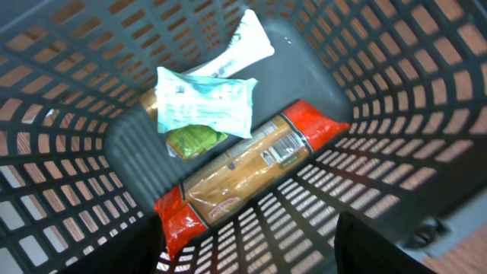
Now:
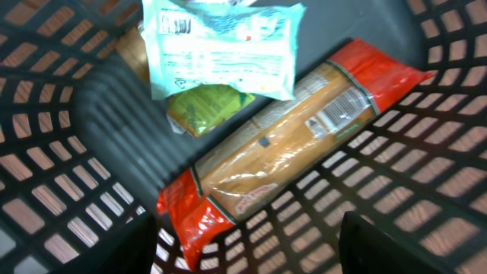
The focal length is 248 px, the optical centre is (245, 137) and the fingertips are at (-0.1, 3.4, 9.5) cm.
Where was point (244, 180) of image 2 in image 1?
[216, 193]
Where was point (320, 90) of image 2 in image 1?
[272, 133]
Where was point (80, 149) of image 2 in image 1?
[105, 165]
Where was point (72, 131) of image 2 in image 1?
[102, 152]
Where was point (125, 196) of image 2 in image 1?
[131, 202]
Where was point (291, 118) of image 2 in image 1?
[250, 151]
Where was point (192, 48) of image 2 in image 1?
[185, 102]
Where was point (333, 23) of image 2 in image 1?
[286, 89]
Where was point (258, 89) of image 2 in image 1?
[226, 129]
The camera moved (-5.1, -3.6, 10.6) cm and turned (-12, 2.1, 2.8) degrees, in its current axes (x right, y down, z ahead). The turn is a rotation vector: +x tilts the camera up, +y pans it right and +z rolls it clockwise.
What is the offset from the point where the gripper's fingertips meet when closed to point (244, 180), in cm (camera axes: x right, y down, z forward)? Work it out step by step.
Match in image 1: (216, 193)
Lens distortion: small
With the camera's turn undone = (216, 193) rotated by (12, -2.1, -2.8) degrees = (209, 142)
Shift in y = 142 − 180 = -38 px
Pixels from centre = 142 − 137 = 5 px
Depth = (focal length × move down − pixels from centre × move ahead) ÷ shift = (248 × (-3.6) − 5 × 10.6) ÷ (-38) = (-892.8 − 53) ÷ (-38) = -945.8 ÷ (-38) = 24.9 cm
Right of the camera = (x − centre x) × depth ÷ focal length = (244 − 245) × 24.9 ÷ 248 = -0.1 cm
Down from the camera = (y − centre y) × depth ÷ focal length = (180 − 137) × 24.9 ÷ 248 = 4.3 cm
Offset = (right, down, depth) − fingertips = (-0.1, 4.3, 24.9) − (-0.1, 3.4, 9.5) = (0.0, 0.9, 15.4) cm
Between the fingers? no
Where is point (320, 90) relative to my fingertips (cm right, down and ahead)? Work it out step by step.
Match in image 1: (272, 133)
Lens distortion: small
With the camera's turn undone = (272, 133) rotated by (12, -2.1, -2.8) degrees = (262, 79)
Shift in x = 262 − 320 = -58 px
Pixels from centre = 262 − 245 = 17 px
Depth = (focal length × move right − pixels from centre × move ahead) ÷ shift = (248 × (-5.1) − 17 × 10.6) ÷ (-58) = (-1264.8 − 180.2) ÷ (-58) = -1445 ÷ (-58) = 24.9 cm
Right of the camera = (x − centre x) × depth ÷ focal length = (320 − 245) × 24.9 ÷ 248 = 7.5 cm
Down from the camera = (y − centre y) × depth ÷ focal length = (90 − 137) × 24.9 ÷ 248 = -4.7 cm
Offset = (right, down, depth) − fingertips = (7.5, -4.7, 24.9) − (-0.1, 3.4, 9.5) = (7.6, -8.1, 15.4) cm
Between the fingers? no
